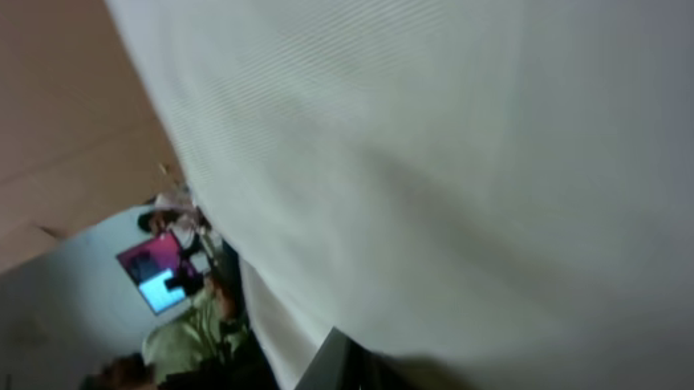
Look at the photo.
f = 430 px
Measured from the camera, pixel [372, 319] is 0.09 meters away.
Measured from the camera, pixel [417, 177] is 0.07 meters away.
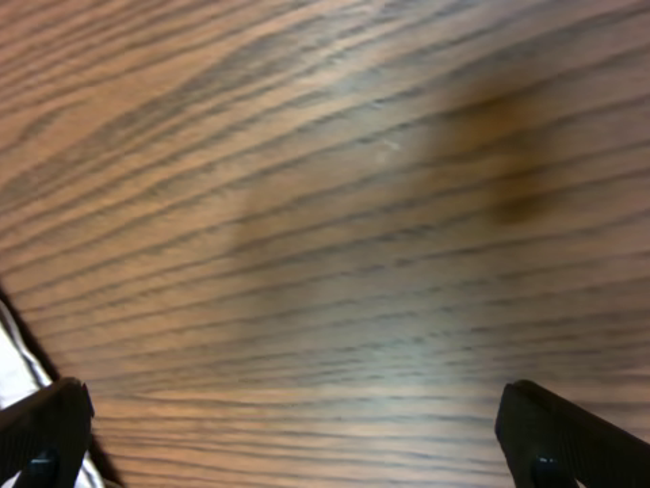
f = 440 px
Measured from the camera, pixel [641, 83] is 0.11 meters away.
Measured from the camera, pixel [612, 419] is 0.14 meters away.
